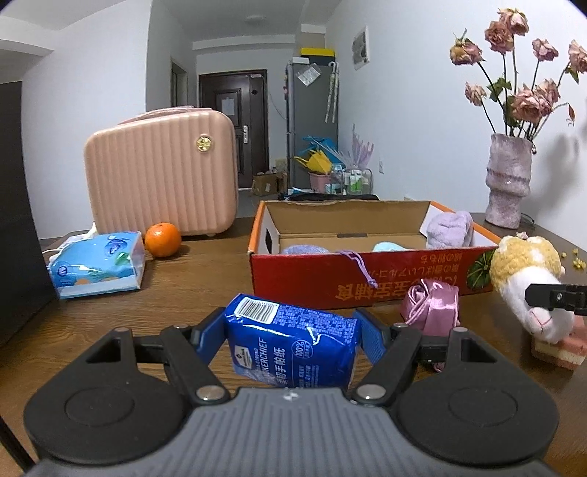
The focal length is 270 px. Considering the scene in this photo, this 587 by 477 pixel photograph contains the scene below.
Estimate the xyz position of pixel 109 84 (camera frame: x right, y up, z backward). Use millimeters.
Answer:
(-1826, 1602, -1924)

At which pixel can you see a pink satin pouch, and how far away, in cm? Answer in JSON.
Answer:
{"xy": [433, 305], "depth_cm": 18.1}

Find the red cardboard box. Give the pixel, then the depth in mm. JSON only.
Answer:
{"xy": [318, 278], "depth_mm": 273}

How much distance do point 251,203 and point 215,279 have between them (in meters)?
3.56

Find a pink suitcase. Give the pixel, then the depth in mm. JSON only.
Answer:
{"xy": [161, 173], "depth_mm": 433}

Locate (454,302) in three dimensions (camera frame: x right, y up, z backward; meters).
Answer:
(0.120, -0.043, -0.175)

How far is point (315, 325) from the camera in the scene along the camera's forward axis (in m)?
0.13

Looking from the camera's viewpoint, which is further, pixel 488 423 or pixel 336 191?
pixel 336 191

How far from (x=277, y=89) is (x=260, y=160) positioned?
4.235ft

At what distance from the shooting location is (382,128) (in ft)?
5.71

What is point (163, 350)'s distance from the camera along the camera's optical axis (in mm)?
87

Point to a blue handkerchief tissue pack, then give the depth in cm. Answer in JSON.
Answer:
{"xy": [293, 343], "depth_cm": 12.3}

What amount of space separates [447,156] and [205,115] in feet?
3.69

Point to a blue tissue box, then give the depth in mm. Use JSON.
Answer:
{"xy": [97, 266], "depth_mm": 293}

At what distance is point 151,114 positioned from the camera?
18.16 inches

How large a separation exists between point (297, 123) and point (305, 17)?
160.1 centimetres

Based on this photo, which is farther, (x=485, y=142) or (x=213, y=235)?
(x=485, y=142)

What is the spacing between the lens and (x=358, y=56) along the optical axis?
1897 mm

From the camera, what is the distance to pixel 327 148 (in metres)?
2.44

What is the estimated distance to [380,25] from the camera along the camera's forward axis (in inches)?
55.35

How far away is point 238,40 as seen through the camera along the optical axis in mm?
3442

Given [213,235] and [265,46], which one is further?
[265,46]
